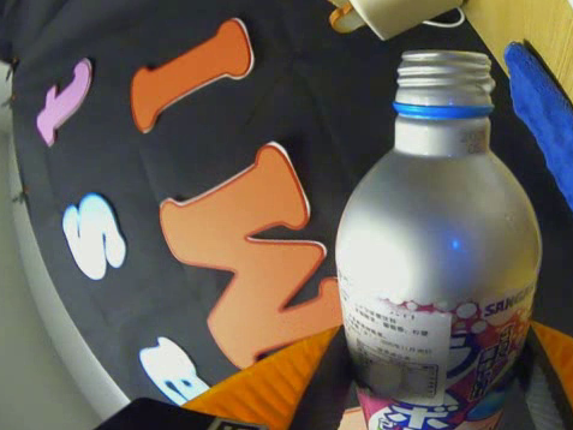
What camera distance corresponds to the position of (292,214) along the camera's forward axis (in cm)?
43.9

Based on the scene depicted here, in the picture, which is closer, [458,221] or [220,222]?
[458,221]

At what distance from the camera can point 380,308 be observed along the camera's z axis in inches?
3.62

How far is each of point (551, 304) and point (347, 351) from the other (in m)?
0.30

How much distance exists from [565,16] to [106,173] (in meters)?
0.68

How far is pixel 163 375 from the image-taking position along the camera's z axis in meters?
0.60

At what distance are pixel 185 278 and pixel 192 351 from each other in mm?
130

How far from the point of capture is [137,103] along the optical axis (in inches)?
22.93

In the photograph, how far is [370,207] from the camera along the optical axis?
0.307ft

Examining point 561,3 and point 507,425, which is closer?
point 561,3

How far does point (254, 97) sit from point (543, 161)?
360mm

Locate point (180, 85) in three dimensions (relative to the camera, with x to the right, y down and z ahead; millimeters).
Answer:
(-171, -205, 537)

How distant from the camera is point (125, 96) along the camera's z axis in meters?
0.60

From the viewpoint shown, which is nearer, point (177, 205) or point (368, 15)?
point (368, 15)

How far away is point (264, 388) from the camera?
106 millimetres

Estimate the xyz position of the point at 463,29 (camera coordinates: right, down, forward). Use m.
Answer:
(0.192, -0.247, 0.363)

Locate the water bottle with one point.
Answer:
(437, 248)

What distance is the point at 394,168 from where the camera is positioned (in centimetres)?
9.2
